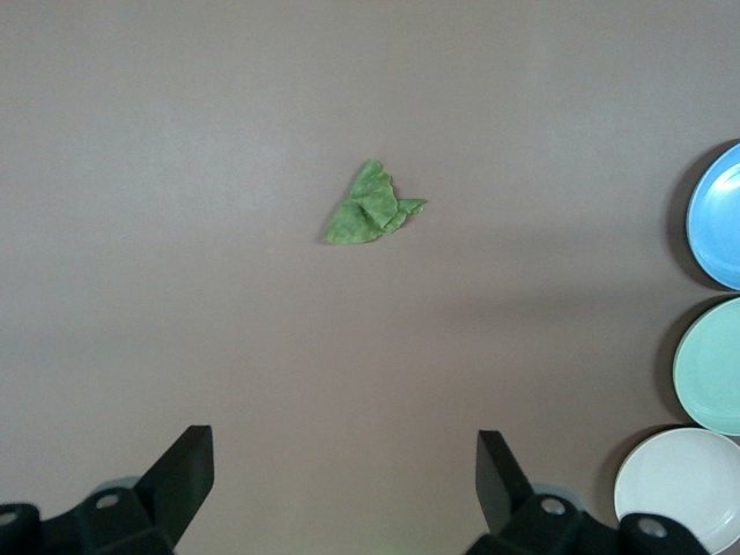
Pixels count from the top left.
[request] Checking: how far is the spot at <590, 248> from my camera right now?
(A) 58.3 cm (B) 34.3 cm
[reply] (A)
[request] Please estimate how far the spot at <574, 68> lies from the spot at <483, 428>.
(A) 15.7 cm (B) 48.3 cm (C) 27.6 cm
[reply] (B)
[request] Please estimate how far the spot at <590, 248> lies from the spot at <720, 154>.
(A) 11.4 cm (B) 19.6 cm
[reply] (B)
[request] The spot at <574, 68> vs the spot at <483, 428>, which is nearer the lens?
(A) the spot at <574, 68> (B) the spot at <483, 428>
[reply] (A)
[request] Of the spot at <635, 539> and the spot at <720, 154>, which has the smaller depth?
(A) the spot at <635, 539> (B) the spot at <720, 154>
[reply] (A)
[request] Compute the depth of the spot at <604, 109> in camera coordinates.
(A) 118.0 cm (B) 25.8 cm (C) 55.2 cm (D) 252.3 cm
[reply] (C)
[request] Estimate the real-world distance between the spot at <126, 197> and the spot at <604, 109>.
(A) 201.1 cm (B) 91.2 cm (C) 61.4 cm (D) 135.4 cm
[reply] (C)
